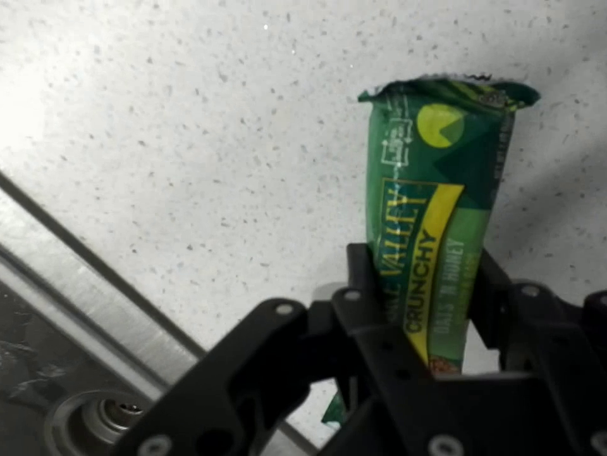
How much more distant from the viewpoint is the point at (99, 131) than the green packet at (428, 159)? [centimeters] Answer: 8.2
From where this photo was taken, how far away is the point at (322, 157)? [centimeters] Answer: 21.3
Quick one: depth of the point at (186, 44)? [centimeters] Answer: 19.6
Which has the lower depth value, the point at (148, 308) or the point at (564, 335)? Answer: point at (564, 335)
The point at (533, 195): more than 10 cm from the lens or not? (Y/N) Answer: Y.
